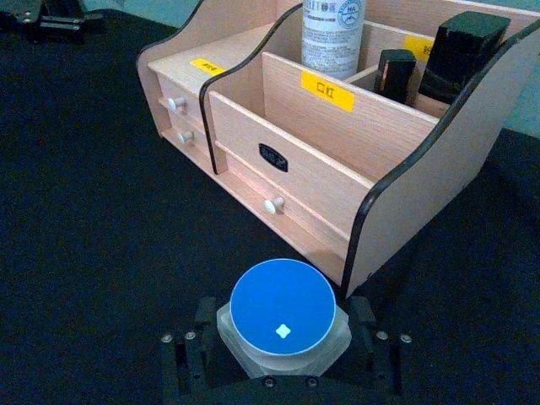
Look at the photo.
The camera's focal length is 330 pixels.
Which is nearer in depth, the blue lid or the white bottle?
the blue lid
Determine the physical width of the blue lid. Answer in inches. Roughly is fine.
2 in
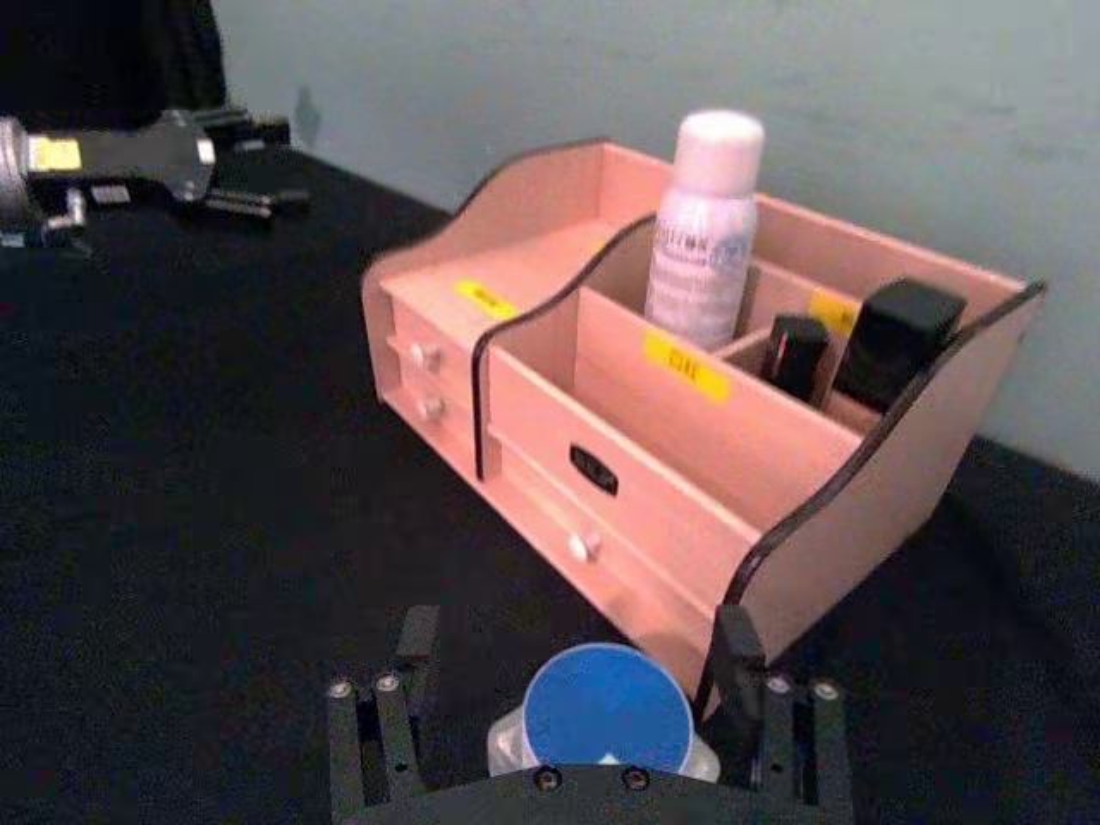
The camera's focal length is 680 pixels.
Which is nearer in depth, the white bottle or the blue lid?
the blue lid
